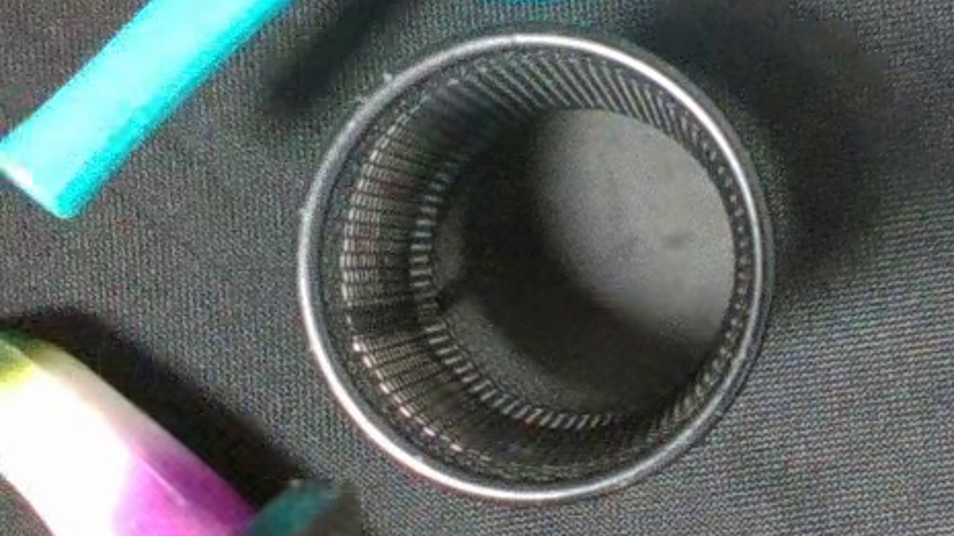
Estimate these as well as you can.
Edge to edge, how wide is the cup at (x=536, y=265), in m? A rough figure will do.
0.09 meters
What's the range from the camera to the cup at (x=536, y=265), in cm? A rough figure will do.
32 centimeters
